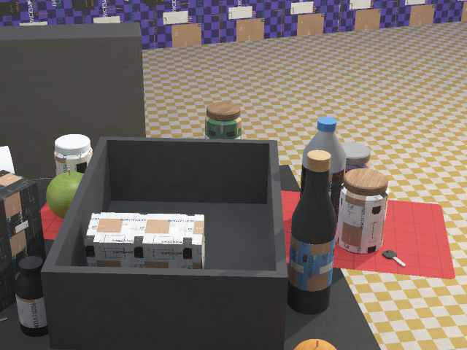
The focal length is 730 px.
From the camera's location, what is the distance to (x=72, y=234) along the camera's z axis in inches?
39.17

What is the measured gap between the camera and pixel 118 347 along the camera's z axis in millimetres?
940

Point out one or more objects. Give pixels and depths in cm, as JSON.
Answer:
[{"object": "box", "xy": [145, 240], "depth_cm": 100.3}, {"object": "bottle", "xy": [312, 240], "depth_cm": 95.9}]

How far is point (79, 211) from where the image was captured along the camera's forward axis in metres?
1.032

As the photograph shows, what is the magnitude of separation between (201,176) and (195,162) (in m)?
0.029

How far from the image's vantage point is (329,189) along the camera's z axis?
116.4 centimetres

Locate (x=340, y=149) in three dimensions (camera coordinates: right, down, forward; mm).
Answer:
(168, -40, 1154)

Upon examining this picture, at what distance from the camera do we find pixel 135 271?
891mm

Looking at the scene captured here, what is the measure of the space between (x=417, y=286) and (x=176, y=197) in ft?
3.737

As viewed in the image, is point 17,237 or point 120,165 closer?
point 17,237

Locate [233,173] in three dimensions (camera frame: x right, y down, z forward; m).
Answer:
(0.001, -0.002, 1.256)

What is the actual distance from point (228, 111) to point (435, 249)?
0.424 metres

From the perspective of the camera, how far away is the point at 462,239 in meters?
2.408

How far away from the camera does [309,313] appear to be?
1.013 m

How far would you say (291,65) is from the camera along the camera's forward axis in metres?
3.961

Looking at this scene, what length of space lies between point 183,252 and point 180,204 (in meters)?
0.275

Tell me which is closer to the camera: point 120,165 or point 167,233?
point 167,233
